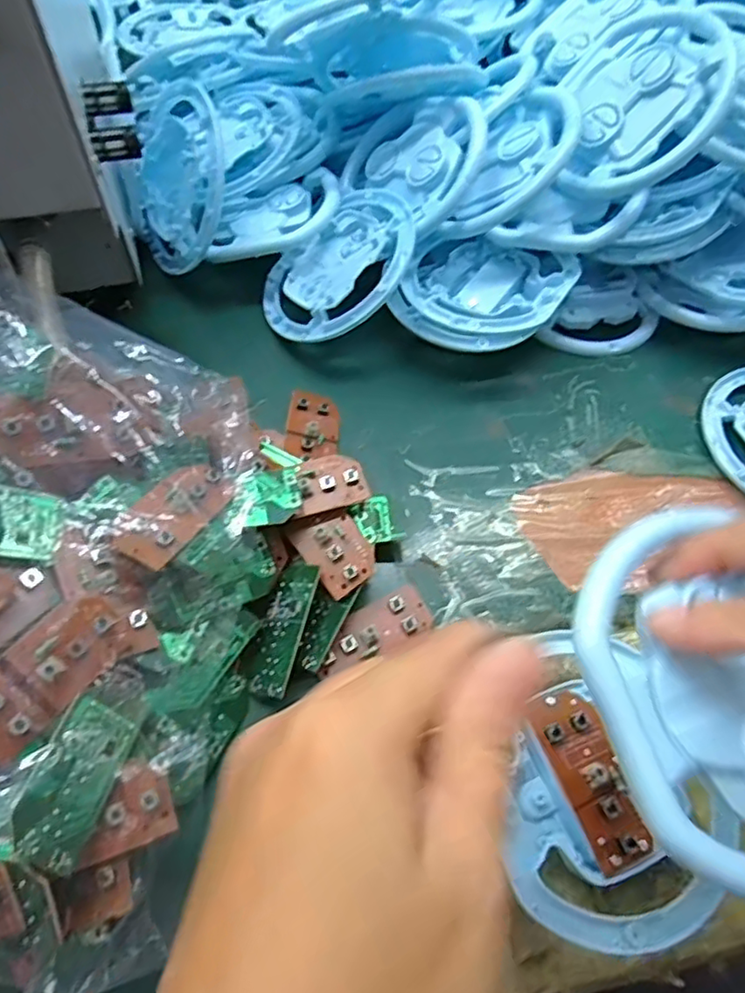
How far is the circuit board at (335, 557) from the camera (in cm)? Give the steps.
Edge pixels: (300, 521), (353, 591)
Physical size ≈ 4.2 cm
Size in the image = √((353 - 300)² + (591 - 521)²) = 88 px
Focal length ≈ 610 px
Distance = focal length · physical size / size in the image = 610 · 4.2 / 88 = 29.1 cm
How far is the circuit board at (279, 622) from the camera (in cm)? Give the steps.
Edge pixels: (302, 561), (260, 699)
Physical size ≈ 6.5 cm
Size in the image = √((302 - 260)² + (699 - 561)²) = 144 px
Distance = focal length · physical size / size in the image = 610 · 6.5 / 144 = 27.5 cm
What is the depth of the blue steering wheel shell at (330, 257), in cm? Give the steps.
Edge pixels: (275, 332), (407, 206)
Physical size ≈ 11.0 cm
Size in the image = √((407 - 275)² + (332 - 206)²) = 182 px
Distance = focal length · physical size / size in the image = 610 · 11.0 / 182 = 36.9 cm
